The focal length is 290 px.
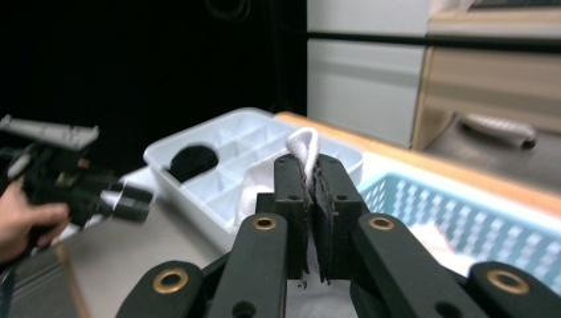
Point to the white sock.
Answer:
(301,146)

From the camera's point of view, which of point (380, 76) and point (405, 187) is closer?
point (405, 187)

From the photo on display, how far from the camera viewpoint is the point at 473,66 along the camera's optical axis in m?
1.25

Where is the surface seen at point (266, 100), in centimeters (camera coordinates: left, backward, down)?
(7.8, -180.5, -37.5)

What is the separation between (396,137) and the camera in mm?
1616

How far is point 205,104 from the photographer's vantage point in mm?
1539

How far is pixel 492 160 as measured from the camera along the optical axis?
1511mm

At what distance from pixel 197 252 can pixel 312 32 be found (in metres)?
1.29

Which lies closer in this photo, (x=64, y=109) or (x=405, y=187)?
(x=405, y=187)

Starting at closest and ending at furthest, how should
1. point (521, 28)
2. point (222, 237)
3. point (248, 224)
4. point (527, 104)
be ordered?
point (248, 224)
point (222, 237)
point (521, 28)
point (527, 104)

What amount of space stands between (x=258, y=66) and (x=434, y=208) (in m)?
1.51

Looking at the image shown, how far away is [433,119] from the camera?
64.55 inches

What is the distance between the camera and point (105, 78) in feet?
3.89

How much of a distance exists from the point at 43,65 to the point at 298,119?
977 mm

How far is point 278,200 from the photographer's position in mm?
79

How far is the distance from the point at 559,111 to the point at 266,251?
60.37 inches

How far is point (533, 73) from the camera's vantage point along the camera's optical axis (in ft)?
3.68

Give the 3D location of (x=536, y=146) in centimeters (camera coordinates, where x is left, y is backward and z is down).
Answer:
(-143.9, -159.1, -7.5)
